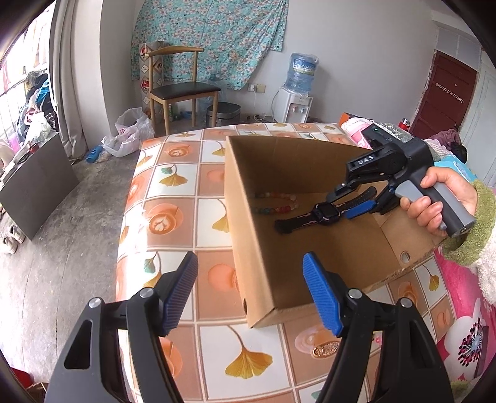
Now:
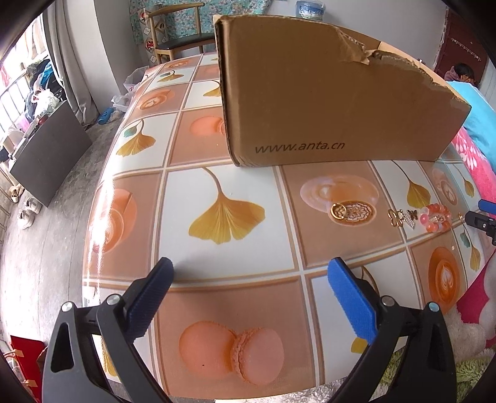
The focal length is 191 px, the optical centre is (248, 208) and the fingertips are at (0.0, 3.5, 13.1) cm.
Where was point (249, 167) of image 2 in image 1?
[262, 327]
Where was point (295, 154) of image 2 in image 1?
[292, 312]
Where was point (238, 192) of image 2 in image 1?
[255, 346]
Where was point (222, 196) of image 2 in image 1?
[244, 349]
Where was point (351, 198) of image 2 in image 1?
[327, 340]
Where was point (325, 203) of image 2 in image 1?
[309, 347]
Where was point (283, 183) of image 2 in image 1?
[283, 337]
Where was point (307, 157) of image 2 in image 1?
[300, 313]
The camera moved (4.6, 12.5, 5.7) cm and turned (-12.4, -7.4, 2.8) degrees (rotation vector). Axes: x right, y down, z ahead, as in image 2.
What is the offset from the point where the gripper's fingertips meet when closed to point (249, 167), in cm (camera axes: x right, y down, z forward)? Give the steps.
Match in image 1: (262, 327)
Lens distortion: too large to triangulate
Depth ≈ 15.5 cm
Right of the camera = (x − centre x) × depth ÷ focal length = (249 − 248) × 15.5 ÷ 191 = 0.1 cm
Down from the camera = (y − centre y) × depth ÷ focal length = (167 − 208) × 15.5 ÷ 191 = -3.3 cm
From the fingertips = (right, down, depth) − fingertips = (0.1, -3.3, 15.5) − (0.0, 3.5, 13.1) = (0.1, -6.8, 2.4) cm
Between the fingers? no
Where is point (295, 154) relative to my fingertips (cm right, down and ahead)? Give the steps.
Match in image 1: (292, 312)
Lens distortion: too large to triangulate
Depth ≈ 14.6 cm
Right of the camera ≈ 3.8 cm
Down from the camera ≈ -4.3 cm
From the fingertips = (right, down, depth) − fingertips = (3.8, -4.3, 14.6) − (0.0, 3.5, 13.1) = (3.8, -7.8, 1.5) cm
Between the fingers? no
